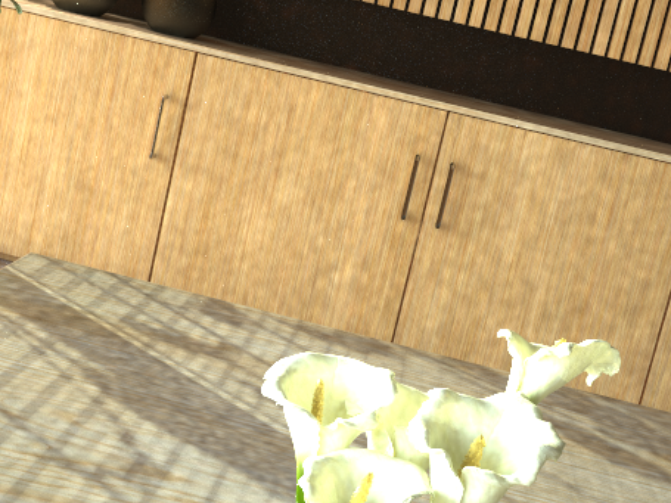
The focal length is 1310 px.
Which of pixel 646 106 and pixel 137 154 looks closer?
pixel 137 154

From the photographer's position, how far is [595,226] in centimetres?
621

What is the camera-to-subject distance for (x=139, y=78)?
20.6 feet

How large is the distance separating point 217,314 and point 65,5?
12.7 feet

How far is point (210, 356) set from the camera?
265 cm

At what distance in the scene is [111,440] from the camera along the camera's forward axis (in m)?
2.10

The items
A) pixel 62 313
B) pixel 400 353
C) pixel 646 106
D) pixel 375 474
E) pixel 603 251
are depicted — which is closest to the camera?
pixel 375 474

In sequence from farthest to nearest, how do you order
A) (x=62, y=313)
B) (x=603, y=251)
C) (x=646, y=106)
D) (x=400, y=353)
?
(x=646, y=106)
(x=603, y=251)
(x=400, y=353)
(x=62, y=313)

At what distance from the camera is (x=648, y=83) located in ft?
22.5

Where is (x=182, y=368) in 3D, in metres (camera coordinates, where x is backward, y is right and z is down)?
(-2.53, -0.30, 0.23)

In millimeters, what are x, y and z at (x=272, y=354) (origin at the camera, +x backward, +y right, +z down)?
(-2758, -134, 217)

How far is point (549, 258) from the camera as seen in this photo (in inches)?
246

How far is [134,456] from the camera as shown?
2.06 metres

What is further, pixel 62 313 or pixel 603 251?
pixel 603 251

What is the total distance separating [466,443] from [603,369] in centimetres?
18

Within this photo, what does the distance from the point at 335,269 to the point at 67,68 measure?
1.63 m

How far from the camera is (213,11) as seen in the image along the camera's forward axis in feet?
21.2

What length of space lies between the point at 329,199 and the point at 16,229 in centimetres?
158

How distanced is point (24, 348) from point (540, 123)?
166 inches

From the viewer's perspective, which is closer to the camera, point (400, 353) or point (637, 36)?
point (400, 353)

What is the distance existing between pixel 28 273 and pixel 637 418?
140 cm

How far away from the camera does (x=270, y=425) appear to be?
2.34 meters

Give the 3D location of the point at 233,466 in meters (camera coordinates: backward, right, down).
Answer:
(-2.11, -0.16, 0.35)
